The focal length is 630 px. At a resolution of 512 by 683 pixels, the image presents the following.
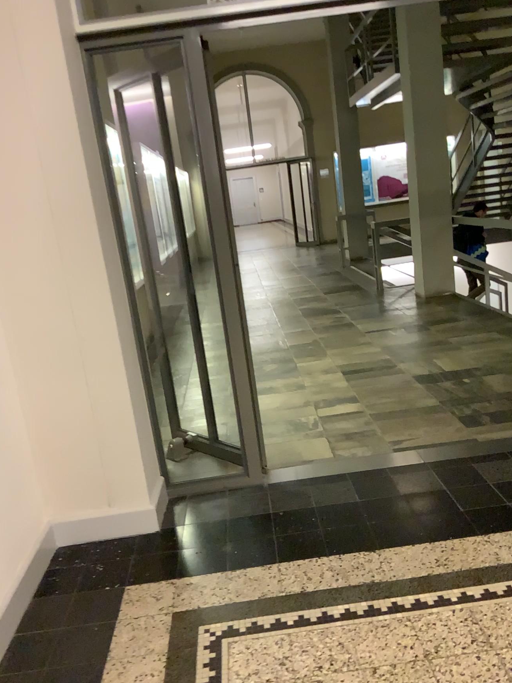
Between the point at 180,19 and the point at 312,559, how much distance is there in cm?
227

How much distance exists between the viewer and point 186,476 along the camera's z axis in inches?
131

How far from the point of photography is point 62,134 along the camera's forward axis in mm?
2467

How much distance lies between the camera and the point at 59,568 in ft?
8.60

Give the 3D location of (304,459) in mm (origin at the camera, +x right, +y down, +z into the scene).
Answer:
(259, 633, 3363)

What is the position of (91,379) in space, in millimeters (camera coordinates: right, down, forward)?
(-709, 165, 2698)

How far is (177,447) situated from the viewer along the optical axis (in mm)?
3655

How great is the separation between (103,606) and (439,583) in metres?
1.23

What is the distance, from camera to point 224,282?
2.92m

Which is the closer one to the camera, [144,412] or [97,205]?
[97,205]

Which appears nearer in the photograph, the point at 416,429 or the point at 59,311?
the point at 59,311

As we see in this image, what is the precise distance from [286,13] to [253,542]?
221cm

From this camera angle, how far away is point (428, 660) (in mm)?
1869

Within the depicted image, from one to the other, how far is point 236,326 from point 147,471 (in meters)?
0.80

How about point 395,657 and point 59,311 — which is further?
point 59,311

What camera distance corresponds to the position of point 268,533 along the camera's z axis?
2682 mm

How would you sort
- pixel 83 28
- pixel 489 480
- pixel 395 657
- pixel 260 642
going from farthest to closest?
1. pixel 489 480
2. pixel 83 28
3. pixel 260 642
4. pixel 395 657

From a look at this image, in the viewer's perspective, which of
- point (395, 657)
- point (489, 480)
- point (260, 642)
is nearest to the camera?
point (395, 657)

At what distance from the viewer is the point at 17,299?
8.49 feet

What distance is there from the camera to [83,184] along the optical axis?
250cm

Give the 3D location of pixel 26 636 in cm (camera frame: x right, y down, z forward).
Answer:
(-80, 104, 220)

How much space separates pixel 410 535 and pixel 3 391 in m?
1.72

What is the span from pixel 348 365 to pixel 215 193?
2.44m
